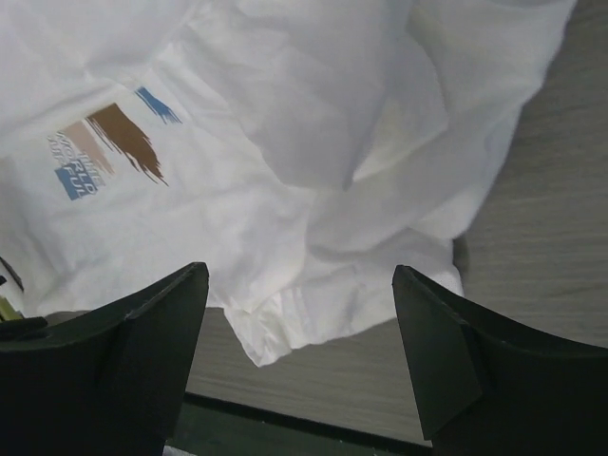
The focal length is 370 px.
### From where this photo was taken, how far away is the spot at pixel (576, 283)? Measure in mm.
around 188 mm

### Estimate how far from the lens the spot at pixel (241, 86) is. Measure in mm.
around 220 mm

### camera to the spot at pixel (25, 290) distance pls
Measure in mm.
around 521 mm

